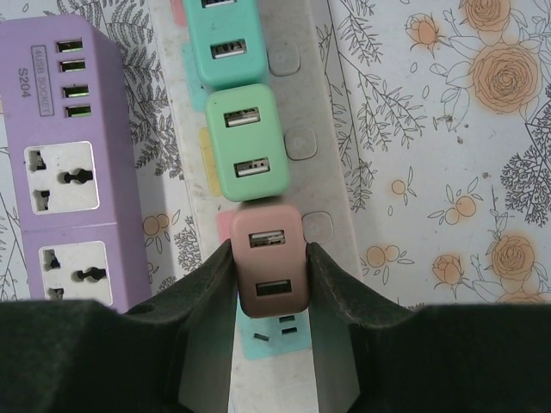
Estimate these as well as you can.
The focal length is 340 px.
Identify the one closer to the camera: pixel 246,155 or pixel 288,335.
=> Pixel 246,155.
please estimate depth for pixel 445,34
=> 19.4 cm.
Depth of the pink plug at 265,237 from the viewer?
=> 11.9 cm.
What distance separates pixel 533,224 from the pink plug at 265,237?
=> 17.7 cm.
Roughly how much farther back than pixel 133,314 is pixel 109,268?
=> 9.7 cm.
